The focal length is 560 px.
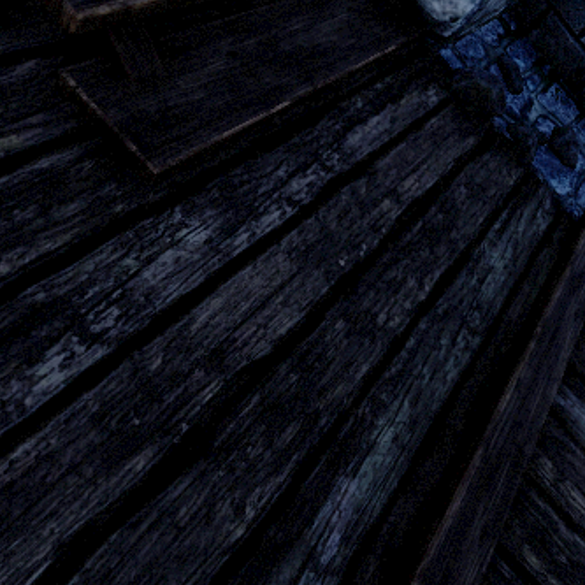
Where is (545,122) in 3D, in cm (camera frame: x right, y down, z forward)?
(136, -91, 294)

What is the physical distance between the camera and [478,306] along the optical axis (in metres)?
2.02

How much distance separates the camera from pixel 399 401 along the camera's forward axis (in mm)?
1639

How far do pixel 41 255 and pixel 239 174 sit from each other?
631 mm

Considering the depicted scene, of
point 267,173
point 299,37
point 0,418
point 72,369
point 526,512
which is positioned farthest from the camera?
point 299,37

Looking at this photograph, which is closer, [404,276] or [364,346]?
[364,346]

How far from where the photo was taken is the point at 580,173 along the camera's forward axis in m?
2.89

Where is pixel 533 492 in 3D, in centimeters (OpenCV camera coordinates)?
(74, 61, 161)

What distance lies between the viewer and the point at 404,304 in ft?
6.01

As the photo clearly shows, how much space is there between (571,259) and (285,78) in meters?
1.37

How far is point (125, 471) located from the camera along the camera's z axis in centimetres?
120

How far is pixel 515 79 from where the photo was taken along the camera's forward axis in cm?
286

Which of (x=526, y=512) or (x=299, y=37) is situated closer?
(x=526, y=512)

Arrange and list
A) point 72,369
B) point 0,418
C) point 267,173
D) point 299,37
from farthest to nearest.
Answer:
point 299,37 > point 267,173 > point 72,369 > point 0,418

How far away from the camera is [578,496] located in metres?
1.70

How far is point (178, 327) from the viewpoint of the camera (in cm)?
141

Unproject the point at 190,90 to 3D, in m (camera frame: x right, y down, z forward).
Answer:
(-0.28, -0.57, 1.68)

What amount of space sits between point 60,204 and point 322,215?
2.52ft

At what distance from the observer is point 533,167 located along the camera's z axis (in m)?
2.67

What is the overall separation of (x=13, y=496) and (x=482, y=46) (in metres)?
2.92

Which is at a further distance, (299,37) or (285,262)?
(299,37)

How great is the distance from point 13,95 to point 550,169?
92.0 inches

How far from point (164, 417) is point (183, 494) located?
177mm
